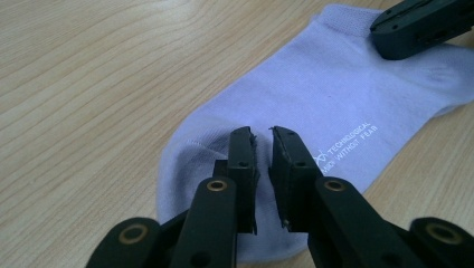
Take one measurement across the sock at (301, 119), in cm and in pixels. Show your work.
Actual size ≈ 7.8 cm
Edges: (256, 68), (363, 189)
Size in the image = √((363 − 256)² + (189 − 68)²) = 162 px
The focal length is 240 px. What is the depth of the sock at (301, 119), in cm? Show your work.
Distance from the camera = focal length × actual size / size in the image = 240 × 7.8 / 162 = 11.6 cm
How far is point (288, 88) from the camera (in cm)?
12.2
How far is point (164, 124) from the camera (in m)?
0.126
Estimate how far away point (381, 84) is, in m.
0.128
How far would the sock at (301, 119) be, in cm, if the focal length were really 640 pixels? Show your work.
Distance from the camera = focal length × actual size / size in the image = 640 × 7.8 / 162 = 30.8 cm
